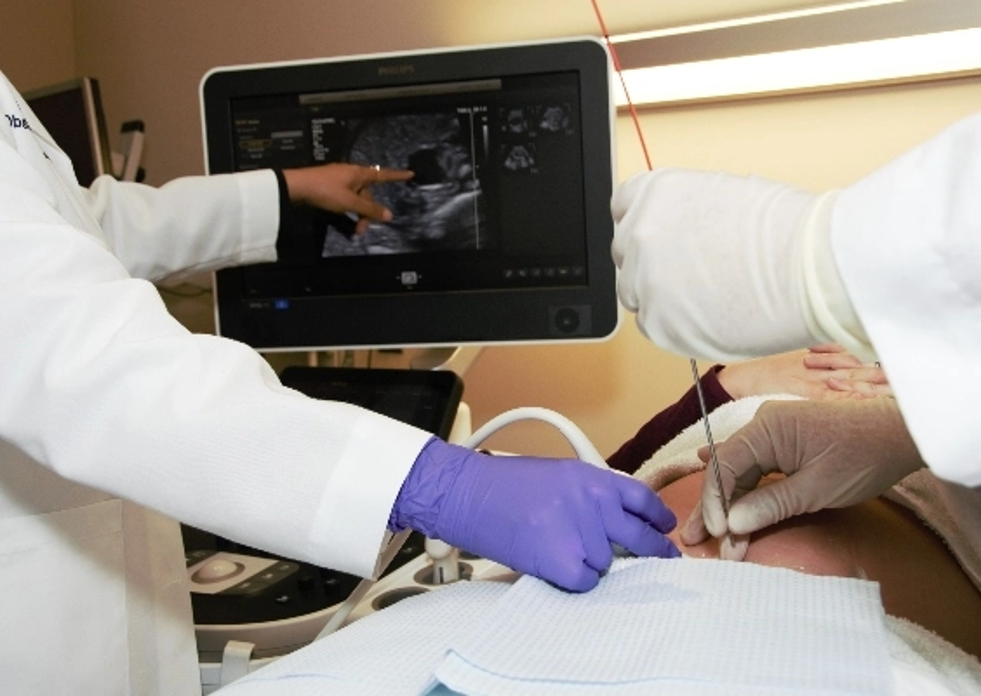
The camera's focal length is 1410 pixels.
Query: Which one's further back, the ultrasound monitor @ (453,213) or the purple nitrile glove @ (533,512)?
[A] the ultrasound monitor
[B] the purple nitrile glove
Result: A
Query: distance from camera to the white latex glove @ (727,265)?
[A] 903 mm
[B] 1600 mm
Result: A
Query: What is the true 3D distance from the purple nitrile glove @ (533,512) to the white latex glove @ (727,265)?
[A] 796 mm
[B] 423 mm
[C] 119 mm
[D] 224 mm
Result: D
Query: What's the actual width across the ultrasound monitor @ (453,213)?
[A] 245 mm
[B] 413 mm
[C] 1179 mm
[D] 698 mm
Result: B
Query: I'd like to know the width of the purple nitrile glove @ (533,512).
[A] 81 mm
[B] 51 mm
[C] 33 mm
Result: A
